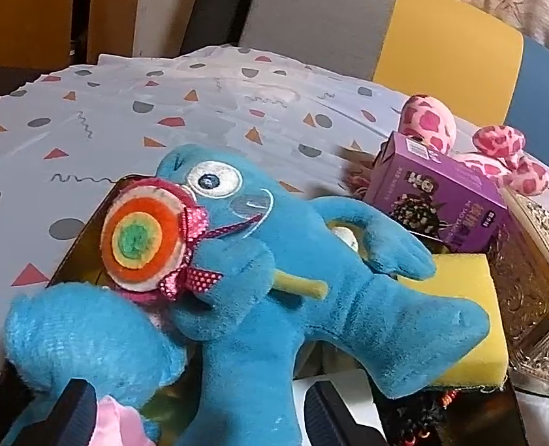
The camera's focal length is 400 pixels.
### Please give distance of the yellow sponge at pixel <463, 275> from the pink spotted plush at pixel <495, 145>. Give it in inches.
roughly 11.1 in

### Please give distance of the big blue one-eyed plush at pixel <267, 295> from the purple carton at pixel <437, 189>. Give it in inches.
roughly 8.5 in

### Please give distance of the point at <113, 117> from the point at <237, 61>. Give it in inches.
roughly 15.5 in

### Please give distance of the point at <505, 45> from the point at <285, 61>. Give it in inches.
roughly 24.7 in

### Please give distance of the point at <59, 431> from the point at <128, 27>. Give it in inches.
roughly 60.8 in

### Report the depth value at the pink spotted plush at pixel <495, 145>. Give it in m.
Roughly 0.444 m from the viewpoint.

